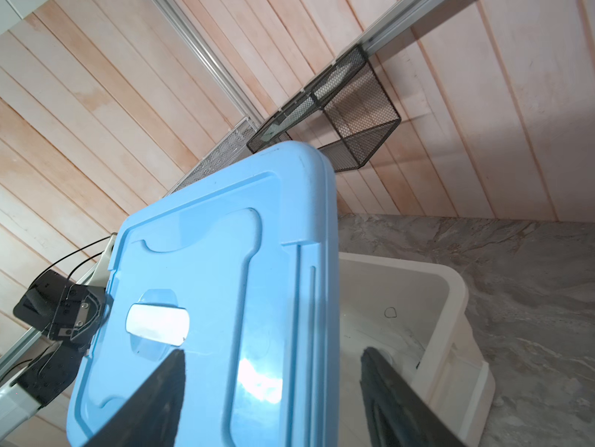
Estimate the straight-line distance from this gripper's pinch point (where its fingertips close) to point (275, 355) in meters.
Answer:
0.050

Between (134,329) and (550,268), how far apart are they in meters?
0.536

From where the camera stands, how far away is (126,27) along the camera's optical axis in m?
0.610

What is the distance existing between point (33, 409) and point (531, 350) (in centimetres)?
66.6

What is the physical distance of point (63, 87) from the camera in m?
0.562

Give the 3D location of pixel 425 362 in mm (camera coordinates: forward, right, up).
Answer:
(227, 108, -111)

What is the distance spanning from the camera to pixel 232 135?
63.2cm

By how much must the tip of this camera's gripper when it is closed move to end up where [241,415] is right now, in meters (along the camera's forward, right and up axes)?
(0.049, -0.022, -0.055)

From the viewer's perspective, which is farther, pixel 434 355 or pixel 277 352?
pixel 434 355

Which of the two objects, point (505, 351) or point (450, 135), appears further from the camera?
point (450, 135)

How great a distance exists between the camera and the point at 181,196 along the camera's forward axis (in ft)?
0.766

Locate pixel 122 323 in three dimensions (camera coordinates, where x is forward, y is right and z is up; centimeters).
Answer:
(25.2, -18.9, -10.1)

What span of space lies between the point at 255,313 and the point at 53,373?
39.7 cm

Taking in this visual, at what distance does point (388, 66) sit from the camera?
0.421 meters

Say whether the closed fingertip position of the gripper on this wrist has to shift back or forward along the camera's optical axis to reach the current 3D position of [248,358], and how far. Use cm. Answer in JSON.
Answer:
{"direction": "forward", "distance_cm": 5.6}

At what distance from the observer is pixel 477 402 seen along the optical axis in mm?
207

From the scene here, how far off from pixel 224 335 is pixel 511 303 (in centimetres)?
41.5

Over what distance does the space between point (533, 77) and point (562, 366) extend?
312 mm

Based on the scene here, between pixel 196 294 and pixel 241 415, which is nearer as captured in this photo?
pixel 241 415

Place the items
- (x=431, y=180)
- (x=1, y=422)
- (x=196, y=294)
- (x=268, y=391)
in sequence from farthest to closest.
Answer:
(x=431, y=180), (x=1, y=422), (x=196, y=294), (x=268, y=391)

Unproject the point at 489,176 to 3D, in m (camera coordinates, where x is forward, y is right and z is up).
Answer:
(0.446, 0.314, 0.073)

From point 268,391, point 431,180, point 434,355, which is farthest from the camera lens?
point 431,180

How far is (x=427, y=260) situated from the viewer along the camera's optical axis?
0.523 m

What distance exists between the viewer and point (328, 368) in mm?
120

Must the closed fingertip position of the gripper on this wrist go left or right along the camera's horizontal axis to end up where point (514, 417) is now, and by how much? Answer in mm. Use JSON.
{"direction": "right", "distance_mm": 249}

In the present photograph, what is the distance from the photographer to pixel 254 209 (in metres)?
0.172

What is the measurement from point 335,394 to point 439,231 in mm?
517
